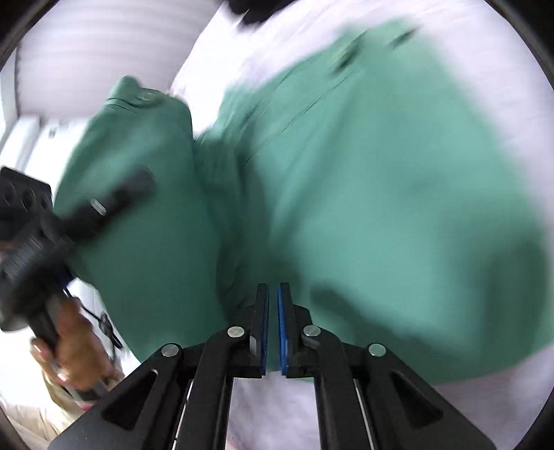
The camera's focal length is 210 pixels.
What distance separates the point at <167, 381> from the camera?
=> About 0.049 metres
Which object, the point at <189, 103> or the point at <228, 65>, has more distance to the camera?
=> The point at <189, 103>
Tell me the distance from the camera to the point at <187, 364>.
=> About 0.062 metres
Report the depth value at the point at <255, 61>.
=> About 0.238 metres
What's the camera depth reading for the point at <383, 386>?
=> About 0.047 metres
What is the distance between the point at <297, 332> and the point at <167, 381>, measured point to point?
=> About 0.054 metres
